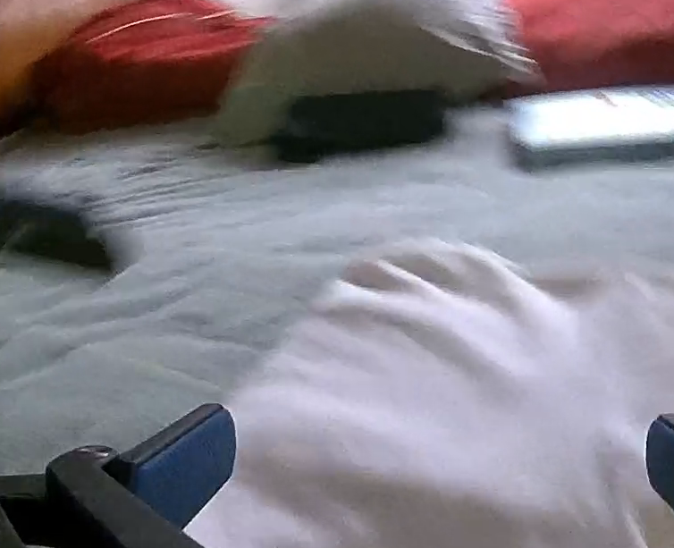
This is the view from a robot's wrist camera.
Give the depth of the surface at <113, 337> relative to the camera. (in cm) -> 42.1 centimeters.
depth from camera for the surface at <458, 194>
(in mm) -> 542 millimeters.
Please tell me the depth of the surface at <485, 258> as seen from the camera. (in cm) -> 35.5 centimeters.
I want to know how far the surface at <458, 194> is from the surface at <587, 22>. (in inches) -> 18.3 inches.
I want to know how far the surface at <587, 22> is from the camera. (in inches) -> 32.5 inches.
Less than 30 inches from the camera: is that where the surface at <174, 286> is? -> Yes.
